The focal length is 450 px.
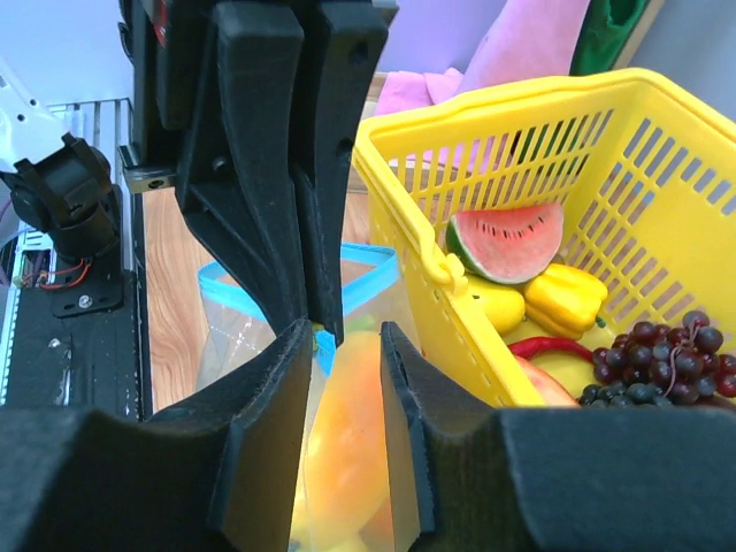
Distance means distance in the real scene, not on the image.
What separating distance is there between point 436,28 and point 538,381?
68.7 centimetres

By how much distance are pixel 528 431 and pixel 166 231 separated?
601mm

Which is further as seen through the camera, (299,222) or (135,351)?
(135,351)

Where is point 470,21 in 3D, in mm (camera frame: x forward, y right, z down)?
(807, 193, -458)

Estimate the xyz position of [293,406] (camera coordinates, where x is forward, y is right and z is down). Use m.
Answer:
(0.105, -0.017, 0.031)

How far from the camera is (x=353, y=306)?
20.4 centimetres

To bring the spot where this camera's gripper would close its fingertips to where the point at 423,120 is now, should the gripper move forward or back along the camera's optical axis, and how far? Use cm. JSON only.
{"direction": "forward", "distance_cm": 19.6}

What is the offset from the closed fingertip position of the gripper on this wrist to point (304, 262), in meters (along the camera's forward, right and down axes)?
(0.015, -0.016, -0.023)

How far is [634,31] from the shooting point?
46.7cm

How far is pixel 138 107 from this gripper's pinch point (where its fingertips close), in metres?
0.104

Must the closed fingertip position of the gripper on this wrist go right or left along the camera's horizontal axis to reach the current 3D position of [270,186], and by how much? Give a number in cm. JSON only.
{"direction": "left", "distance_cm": 2.3}

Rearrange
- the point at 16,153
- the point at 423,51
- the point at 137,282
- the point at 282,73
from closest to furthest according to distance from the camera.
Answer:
the point at 282,73 → the point at 16,153 → the point at 137,282 → the point at 423,51

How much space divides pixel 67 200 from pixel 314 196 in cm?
38.7

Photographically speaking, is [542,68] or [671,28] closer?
[542,68]

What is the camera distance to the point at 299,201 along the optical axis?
0.511 feet

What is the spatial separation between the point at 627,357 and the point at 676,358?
5.5 cm

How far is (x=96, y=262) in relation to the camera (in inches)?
20.44

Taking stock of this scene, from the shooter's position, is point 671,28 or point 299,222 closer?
point 299,222

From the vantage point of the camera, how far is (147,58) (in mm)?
134

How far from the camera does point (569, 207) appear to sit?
516mm

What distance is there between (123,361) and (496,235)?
0.405 metres

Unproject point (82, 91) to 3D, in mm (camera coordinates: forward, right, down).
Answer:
(694, -442, -285)

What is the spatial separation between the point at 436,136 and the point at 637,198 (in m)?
0.243

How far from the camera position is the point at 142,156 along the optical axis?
0.168m

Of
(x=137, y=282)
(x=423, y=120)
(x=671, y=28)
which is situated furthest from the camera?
(x=671, y=28)

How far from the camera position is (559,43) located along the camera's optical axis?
0.413 m

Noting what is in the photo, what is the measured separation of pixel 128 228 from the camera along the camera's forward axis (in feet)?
1.850
